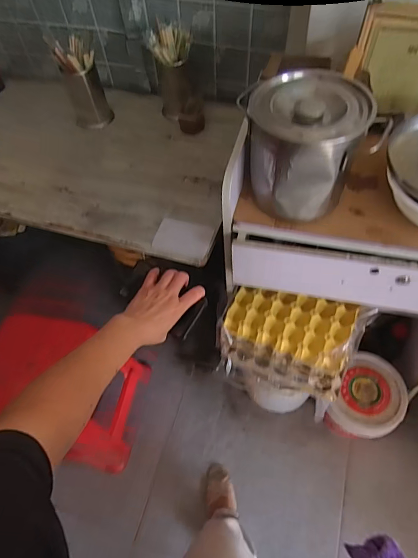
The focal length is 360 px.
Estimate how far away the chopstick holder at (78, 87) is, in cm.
103.2
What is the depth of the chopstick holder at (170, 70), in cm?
101.7
